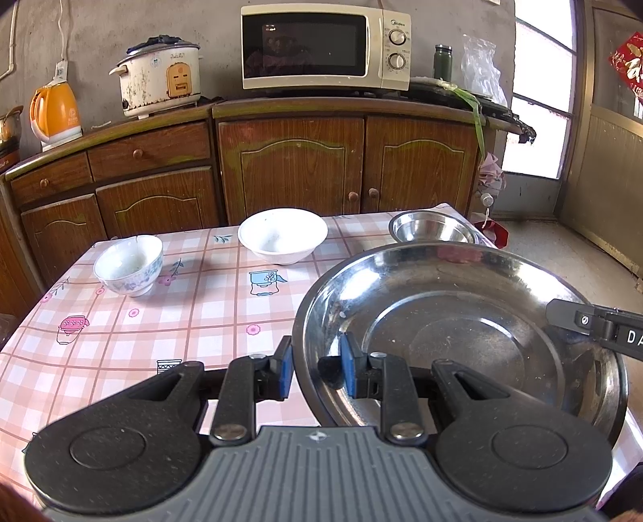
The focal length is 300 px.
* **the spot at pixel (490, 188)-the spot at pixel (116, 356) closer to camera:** the spot at pixel (116, 356)
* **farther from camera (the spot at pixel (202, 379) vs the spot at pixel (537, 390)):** the spot at pixel (537, 390)
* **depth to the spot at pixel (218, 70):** 917 millimeters
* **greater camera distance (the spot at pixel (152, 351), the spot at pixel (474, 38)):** the spot at pixel (474, 38)
